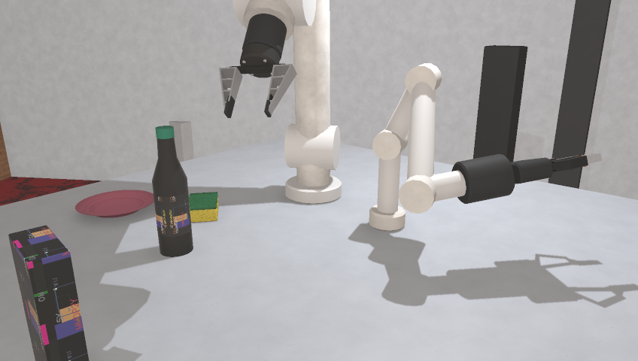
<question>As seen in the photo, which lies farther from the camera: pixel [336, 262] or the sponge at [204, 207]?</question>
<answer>sponge at [204, 207]</answer>
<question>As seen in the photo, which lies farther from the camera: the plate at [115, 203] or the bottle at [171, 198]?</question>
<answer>plate</answer>
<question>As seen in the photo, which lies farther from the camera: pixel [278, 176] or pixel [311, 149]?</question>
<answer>pixel [278, 176]</answer>
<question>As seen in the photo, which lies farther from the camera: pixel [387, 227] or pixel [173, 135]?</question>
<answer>pixel [387, 227]</answer>
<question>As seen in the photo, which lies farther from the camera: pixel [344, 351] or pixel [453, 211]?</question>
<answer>pixel [453, 211]</answer>
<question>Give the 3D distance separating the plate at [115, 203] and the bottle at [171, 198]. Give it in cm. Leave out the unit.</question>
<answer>35.7</answer>
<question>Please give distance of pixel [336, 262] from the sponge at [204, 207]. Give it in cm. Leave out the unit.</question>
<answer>33.1</answer>
